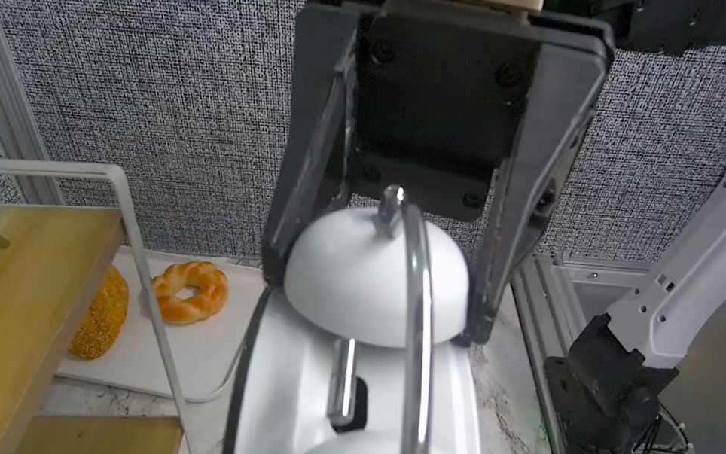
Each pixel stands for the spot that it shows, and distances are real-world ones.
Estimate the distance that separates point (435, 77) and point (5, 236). about 21.5 cm
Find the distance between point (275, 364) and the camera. about 10.6 cm
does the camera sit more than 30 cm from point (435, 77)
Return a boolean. false
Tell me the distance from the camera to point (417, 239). about 9.8 cm
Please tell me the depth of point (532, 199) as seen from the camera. about 13.0 cm
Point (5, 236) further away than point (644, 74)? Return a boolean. false
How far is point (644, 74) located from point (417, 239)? about 68.5 cm
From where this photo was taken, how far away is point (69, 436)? about 34.4 cm
